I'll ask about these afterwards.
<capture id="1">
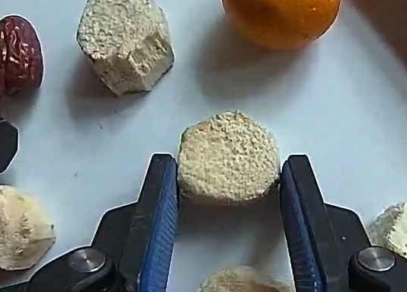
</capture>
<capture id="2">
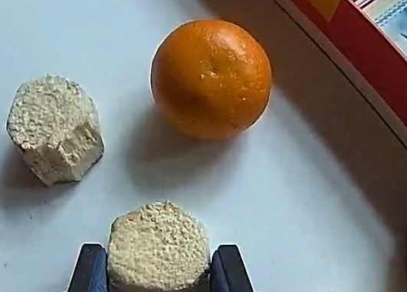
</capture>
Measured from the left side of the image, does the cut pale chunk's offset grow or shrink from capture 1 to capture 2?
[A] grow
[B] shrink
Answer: B
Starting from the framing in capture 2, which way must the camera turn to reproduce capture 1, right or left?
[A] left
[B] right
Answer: A
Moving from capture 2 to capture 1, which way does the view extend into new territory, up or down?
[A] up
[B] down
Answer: B
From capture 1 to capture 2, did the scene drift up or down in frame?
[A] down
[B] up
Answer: A
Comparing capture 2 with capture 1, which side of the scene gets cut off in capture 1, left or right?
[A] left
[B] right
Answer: B
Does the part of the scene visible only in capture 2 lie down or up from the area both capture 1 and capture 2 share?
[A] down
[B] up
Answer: B
